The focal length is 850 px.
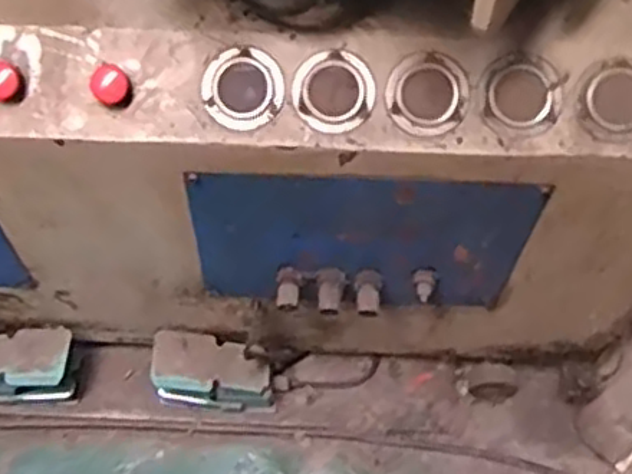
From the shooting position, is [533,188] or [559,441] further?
[559,441]

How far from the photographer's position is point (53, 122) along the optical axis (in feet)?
3.067

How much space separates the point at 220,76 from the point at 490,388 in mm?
818

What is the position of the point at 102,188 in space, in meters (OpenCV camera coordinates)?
(-0.256, -0.058, 1.014)

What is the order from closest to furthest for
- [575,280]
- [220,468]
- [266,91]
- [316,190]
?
[266,91] < [316,190] < [575,280] < [220,468]

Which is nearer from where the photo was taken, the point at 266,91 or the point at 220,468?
the point at 266,91

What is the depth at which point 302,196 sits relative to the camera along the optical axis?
103.6cm

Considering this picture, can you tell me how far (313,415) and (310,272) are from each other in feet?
1.244

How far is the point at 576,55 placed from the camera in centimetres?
94.3

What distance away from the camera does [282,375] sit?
4.876 feet

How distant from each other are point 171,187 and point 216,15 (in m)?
0.208

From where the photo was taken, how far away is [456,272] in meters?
1.188

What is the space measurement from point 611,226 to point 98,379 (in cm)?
89.6

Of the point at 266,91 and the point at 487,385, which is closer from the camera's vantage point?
the point at 266,91

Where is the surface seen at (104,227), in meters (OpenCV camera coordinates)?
(-0.282, -0.012, 1.124)

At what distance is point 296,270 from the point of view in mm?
1196

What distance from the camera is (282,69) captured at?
36.49 inches

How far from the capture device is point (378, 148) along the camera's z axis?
3.088 feet

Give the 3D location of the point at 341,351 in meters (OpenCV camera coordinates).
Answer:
(0.044, 0.199, 1.486)

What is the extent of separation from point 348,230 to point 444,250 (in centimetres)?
13.3

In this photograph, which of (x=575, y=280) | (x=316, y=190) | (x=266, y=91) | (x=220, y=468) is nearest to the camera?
(x=266, y=91)

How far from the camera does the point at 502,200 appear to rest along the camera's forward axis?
1.024 meters

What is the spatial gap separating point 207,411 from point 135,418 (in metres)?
0.130
